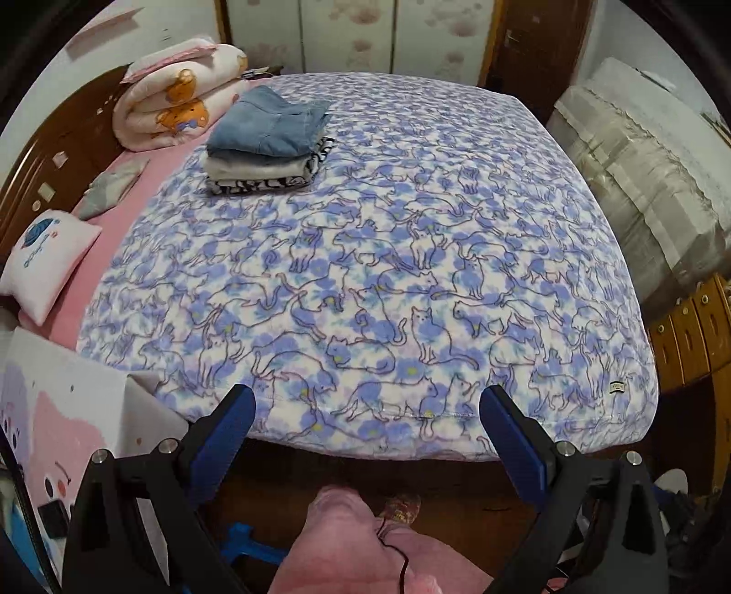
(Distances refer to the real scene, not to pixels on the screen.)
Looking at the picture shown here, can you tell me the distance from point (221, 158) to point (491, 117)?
105.2 centimetres

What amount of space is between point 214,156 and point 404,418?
2.263ft

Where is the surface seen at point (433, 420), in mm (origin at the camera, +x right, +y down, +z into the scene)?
(103, 165, 385)

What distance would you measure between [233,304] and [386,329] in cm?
27.2

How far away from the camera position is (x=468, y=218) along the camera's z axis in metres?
0.58

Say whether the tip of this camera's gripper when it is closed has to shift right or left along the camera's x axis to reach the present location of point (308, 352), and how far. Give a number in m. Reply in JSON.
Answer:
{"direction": "left", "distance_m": 0.086}

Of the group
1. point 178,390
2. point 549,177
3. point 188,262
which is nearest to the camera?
point 178,390

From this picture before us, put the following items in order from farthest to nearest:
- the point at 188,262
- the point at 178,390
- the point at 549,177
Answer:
the point at 549,177 → the point at 188,262 → the point at 178,390

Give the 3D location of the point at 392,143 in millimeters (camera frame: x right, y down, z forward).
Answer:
(86, -490, 731)

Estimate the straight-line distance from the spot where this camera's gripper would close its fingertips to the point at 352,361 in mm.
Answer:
301

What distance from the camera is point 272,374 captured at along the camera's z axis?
1.349 ft

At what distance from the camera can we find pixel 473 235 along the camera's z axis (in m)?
0.55

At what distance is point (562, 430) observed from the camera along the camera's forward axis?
375 millimetres

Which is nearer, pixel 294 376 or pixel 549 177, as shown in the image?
pixel 294 376

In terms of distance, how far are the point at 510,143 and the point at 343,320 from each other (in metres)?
0.90

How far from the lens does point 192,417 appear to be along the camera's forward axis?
0.38 metres

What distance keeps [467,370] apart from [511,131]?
0.99 metres

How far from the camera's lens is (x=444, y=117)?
0.86 m

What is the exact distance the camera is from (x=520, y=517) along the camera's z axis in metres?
0.73

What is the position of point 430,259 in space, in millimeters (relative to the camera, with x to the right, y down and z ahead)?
(128, -93, 520)

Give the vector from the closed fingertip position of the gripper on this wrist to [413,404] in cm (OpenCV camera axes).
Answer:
(7.4, 10.7, 26.4)

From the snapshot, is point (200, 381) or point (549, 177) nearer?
point (200, 381)

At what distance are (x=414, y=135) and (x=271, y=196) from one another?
1.647 ft

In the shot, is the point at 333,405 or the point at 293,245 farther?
the point at 293,245

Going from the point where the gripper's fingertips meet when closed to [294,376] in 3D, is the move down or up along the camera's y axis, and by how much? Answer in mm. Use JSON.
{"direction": "down", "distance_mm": 70}

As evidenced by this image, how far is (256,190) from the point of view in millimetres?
624

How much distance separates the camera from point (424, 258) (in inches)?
20.48
